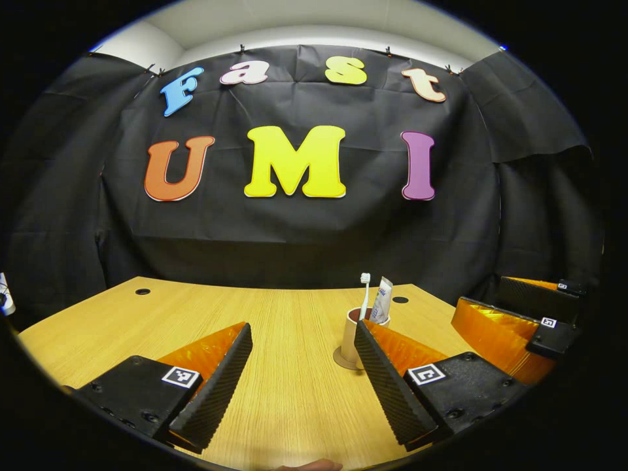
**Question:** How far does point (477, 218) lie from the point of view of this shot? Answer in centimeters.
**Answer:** 69.1

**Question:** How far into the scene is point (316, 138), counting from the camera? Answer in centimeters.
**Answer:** 64.2

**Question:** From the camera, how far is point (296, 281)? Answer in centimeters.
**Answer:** 68.1

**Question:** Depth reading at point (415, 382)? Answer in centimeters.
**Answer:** 6.3

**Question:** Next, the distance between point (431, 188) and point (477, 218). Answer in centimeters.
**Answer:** 29.1

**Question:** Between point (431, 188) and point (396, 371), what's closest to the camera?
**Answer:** point (396, 371)

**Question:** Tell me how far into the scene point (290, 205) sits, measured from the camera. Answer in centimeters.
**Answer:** 65.0

